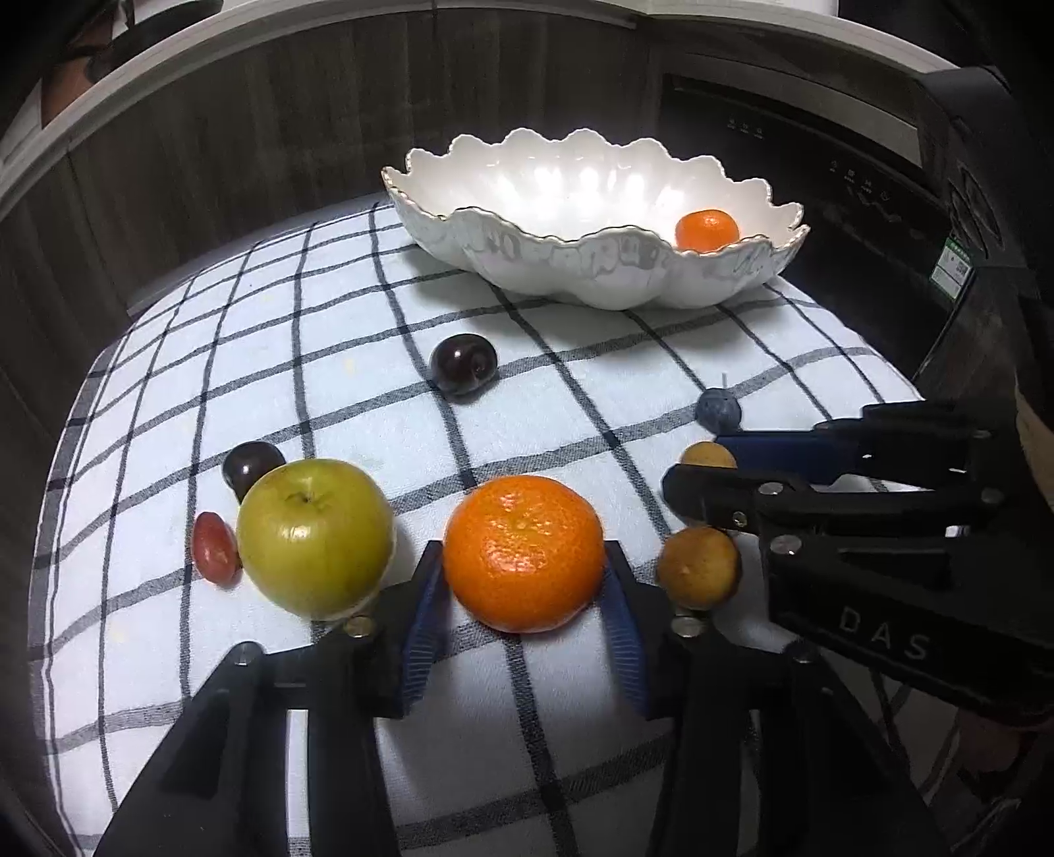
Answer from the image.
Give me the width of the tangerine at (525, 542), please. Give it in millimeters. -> 42 mm, roughly.
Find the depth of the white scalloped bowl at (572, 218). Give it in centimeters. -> That's 29.9 cm.
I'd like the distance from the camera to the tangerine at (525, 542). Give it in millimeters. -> 96 mm.
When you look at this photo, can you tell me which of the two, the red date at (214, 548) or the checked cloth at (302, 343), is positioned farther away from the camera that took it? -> The checked cloth is further away.
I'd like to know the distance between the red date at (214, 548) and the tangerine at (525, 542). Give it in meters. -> The distance is about 0.113 m.
